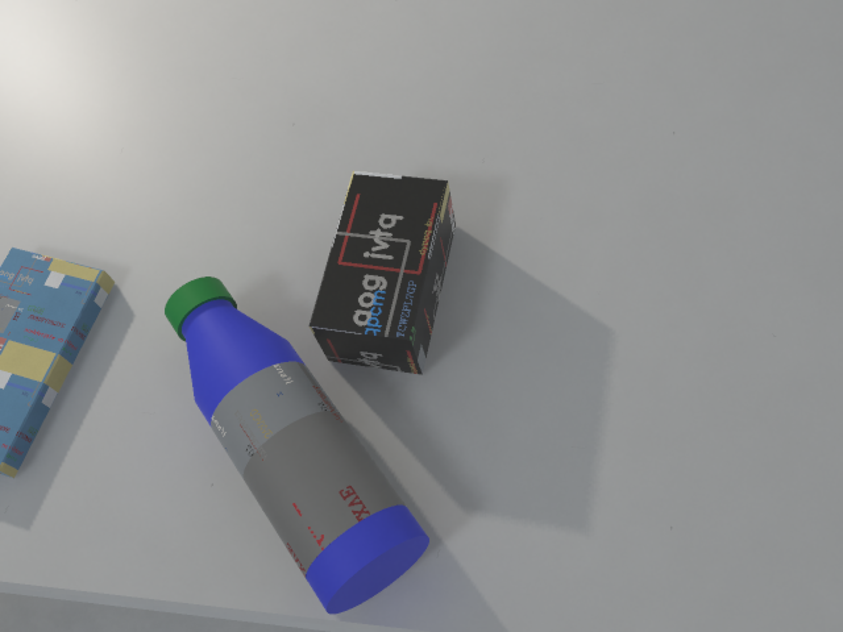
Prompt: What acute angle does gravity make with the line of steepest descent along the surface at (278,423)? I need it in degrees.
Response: 87

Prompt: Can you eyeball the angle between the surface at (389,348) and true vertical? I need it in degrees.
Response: 0

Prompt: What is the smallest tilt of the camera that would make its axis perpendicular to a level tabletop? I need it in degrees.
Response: 27

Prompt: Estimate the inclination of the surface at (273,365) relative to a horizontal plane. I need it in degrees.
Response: 32

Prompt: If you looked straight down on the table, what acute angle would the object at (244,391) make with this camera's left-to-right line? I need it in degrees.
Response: 55

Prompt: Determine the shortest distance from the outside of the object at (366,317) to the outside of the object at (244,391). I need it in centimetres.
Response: 1.0

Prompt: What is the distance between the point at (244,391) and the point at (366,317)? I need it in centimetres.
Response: 6.0

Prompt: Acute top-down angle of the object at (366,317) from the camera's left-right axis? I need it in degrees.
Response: 78

